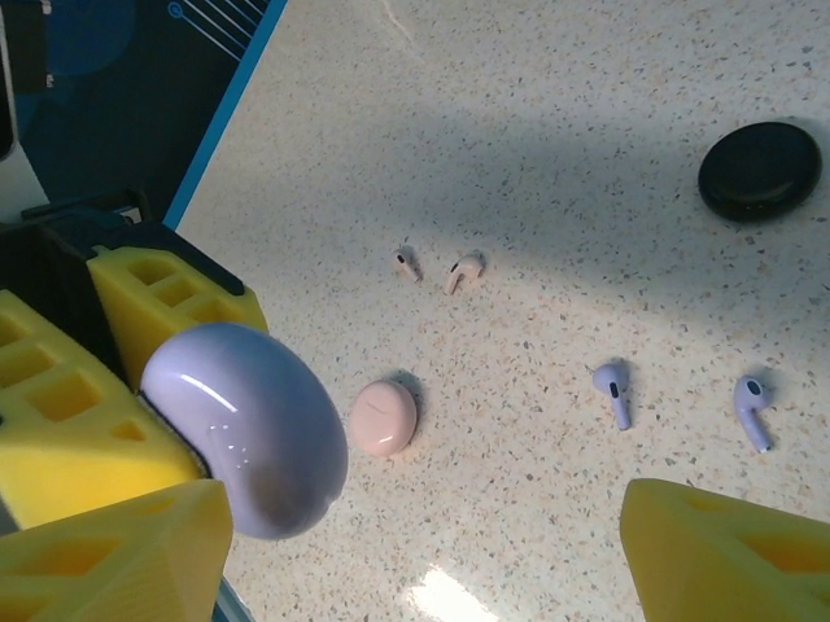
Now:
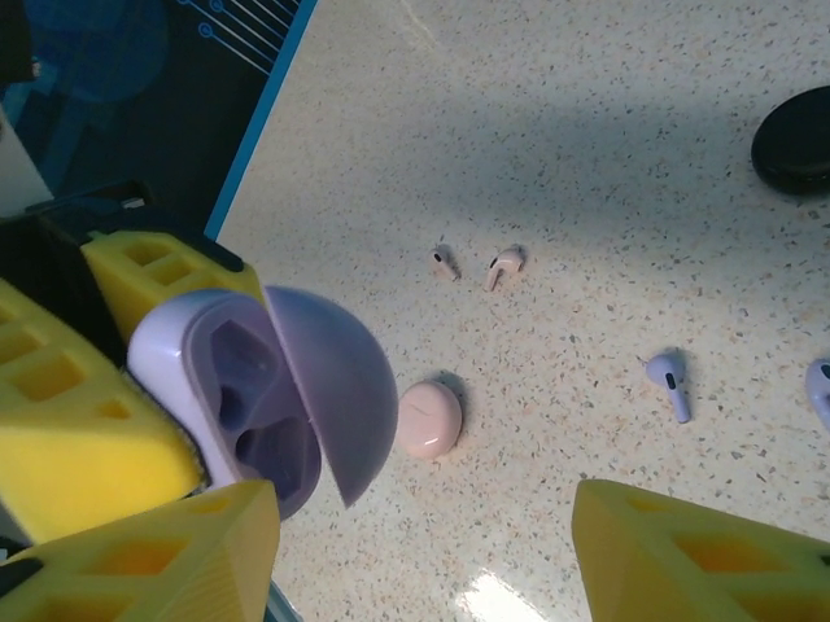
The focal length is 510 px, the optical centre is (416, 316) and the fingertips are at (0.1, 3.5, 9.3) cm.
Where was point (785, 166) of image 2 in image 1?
[727, 193]
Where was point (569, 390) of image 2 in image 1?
[520, 395]
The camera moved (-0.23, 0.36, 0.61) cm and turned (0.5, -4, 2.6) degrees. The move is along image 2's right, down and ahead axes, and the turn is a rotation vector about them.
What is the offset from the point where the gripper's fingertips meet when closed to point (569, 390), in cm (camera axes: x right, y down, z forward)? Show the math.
Same point in image 1: (520, 395)
Lens distortion: small
Without the rotation = (520, 395) rotated by (-0.5, 4, -2.6) degrees = (562, 395)
Disparity in x = 562 - 569 = -7 px, too small to triangulate
Estimated depth ≈ 28.0 cm
Right of the camera = (x - centre x) * depth / focal length = (569 - 416) * 28.0 / 510 = 8.4 cm
Down from the camera = (y - centre y) * depth / focal length = (390 - 316) * 28.0 / 510 = 4.1 cm
From the fingertips = (right, down, depth) - fingertips = (8.4, 4.1, 28.0) - (0.1, 3.5, 9.3) = (8.3, 0.6, 18.7) cm
Between the fingers? no
